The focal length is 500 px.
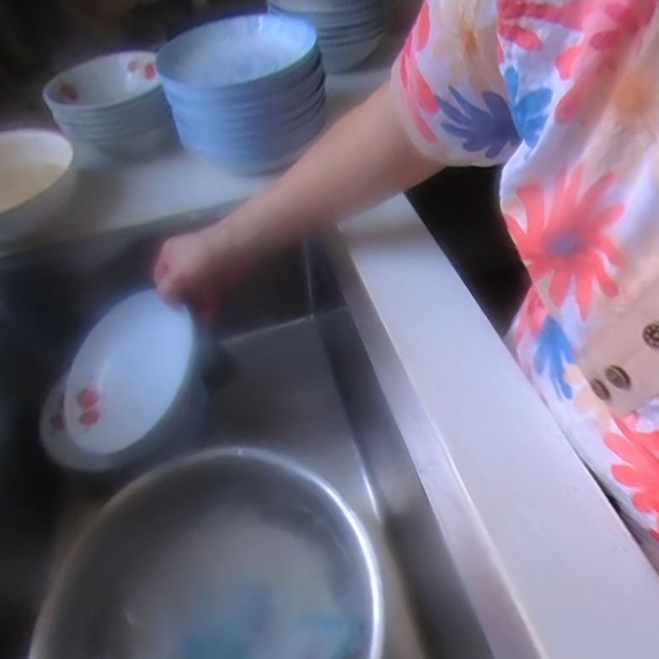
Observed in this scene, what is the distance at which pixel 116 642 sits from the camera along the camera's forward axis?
1.317ft

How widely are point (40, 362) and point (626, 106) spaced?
2.236 ft

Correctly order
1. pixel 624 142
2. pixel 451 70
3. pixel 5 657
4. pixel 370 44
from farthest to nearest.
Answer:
pixel 370 44, pixel 5 657, pixel 451 70, pixel 624 142

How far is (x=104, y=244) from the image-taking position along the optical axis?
1.836ft

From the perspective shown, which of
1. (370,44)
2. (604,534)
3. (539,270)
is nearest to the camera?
(539,270)

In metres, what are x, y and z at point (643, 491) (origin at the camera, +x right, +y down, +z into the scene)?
(0.188, 0.097, 0.299)

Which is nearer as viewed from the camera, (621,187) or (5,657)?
(621,187)

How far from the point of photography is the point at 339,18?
62.0 cm

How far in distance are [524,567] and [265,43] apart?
1.830 ft

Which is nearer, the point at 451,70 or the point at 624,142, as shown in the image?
the point at 624,142

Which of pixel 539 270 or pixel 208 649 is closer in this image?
pixel 539 270

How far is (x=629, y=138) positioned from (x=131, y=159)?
0.559 m

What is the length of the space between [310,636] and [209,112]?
1.647ft

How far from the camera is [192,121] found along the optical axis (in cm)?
52.9

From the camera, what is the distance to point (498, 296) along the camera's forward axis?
960mm

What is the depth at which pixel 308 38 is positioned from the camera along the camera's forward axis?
570 millimetres

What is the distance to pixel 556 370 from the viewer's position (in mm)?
344

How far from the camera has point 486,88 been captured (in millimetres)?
272

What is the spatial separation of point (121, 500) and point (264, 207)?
29.2 cm

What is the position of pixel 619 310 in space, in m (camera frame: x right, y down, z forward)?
(0.125, -0.008, 0.215)

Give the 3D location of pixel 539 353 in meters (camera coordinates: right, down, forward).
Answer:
(0.150, 0.017, 0.357)

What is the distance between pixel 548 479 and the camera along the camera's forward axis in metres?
0.331

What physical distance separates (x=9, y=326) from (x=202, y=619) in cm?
40.2
